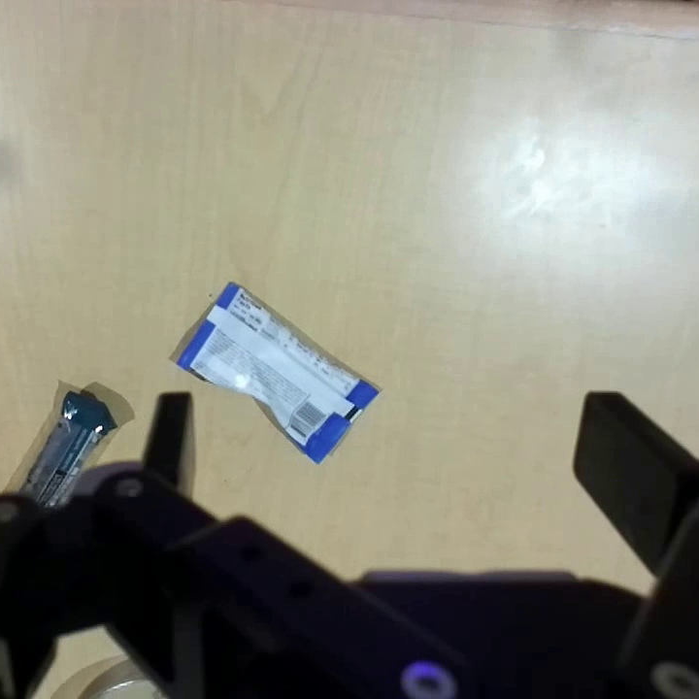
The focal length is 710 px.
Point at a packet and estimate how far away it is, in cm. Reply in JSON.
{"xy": [281, 371], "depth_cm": 51.4}
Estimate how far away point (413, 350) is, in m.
0.530
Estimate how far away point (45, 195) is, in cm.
49.1
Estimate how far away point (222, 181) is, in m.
0.489
